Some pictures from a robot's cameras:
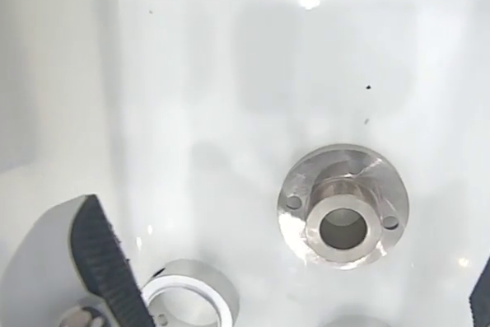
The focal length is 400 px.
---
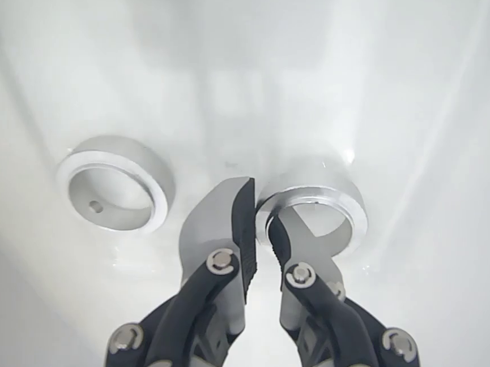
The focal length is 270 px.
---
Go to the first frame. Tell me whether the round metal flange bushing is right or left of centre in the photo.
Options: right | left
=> right
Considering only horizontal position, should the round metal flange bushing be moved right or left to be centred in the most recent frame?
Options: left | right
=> right
